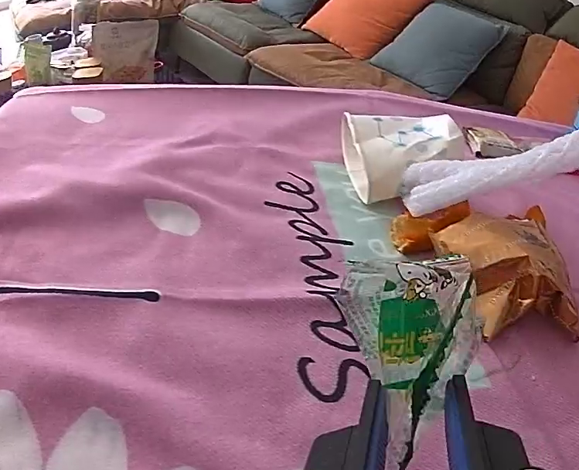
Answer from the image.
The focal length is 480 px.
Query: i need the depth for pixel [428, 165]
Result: approx. 0.274 m
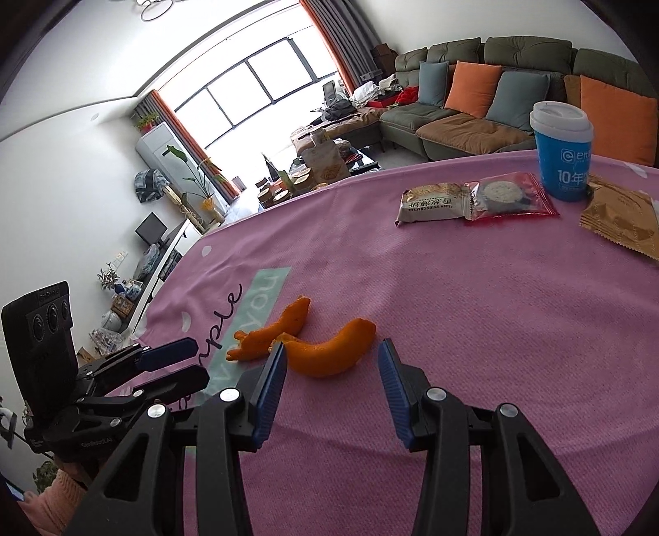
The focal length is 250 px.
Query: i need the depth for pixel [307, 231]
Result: approx. 0.256 m
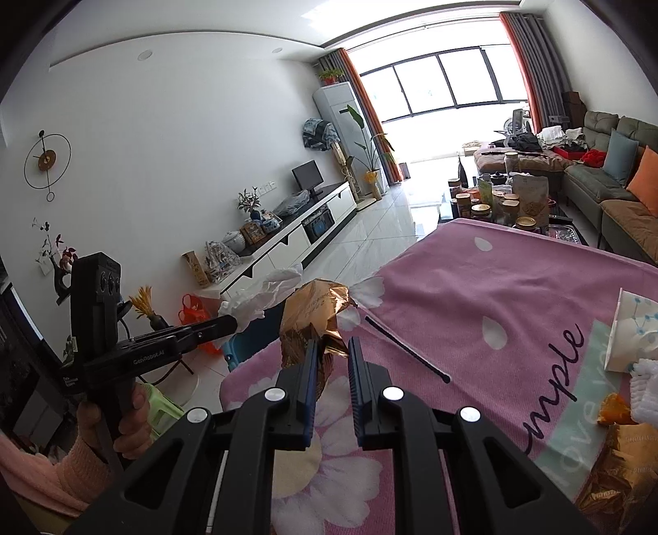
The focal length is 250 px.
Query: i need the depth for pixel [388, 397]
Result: approx. 0.074 m
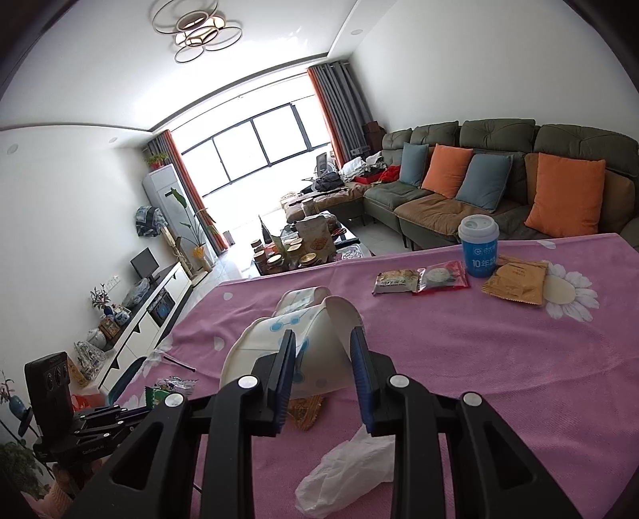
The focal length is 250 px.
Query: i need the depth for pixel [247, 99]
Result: approx. 3.158 m
